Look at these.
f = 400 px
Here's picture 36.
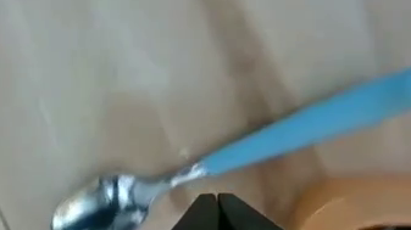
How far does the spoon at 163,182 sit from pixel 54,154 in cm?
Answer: about 5.0 cm
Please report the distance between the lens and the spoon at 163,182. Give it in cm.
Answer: about 16.8 cm
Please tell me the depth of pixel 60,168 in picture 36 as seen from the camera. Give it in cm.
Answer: about 17.2 cm
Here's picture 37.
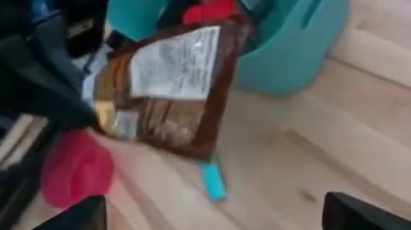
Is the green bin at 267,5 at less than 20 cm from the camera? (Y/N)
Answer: N
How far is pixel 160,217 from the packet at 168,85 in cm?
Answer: about 30.6 cm
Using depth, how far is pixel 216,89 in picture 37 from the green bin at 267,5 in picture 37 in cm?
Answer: about 34.3 cm
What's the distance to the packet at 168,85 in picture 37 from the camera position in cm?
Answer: about 22.6 cm
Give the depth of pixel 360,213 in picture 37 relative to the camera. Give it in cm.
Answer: about 9.0 cm
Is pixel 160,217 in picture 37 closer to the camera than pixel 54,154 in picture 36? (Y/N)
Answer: N
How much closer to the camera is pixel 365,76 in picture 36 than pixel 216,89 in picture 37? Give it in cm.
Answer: 4.8 cm
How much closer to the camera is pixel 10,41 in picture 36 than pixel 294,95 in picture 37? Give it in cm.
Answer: 29.7 cm
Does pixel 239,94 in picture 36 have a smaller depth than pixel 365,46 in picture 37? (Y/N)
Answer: Y
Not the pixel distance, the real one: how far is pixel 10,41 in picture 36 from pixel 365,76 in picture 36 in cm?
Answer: about 14.6 cm
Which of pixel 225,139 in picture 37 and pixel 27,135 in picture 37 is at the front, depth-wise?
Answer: pixel 225,139 in picture 37
